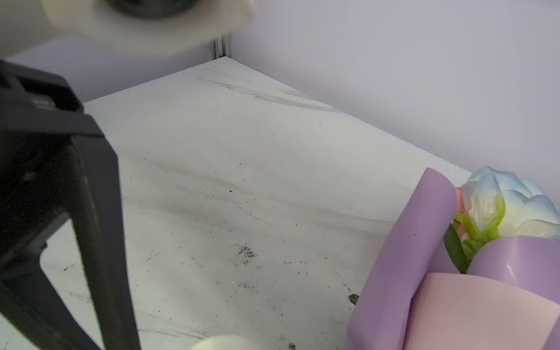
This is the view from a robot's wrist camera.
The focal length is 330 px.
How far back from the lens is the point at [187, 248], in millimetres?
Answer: 333 mm
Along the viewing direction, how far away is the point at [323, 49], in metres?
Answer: 0.582 m
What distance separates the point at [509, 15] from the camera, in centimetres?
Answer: 39.8 cm
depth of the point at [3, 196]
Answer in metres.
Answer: 0.106 m
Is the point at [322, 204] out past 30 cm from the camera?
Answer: yes
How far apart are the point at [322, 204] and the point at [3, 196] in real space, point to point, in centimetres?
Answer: 32.4 cm
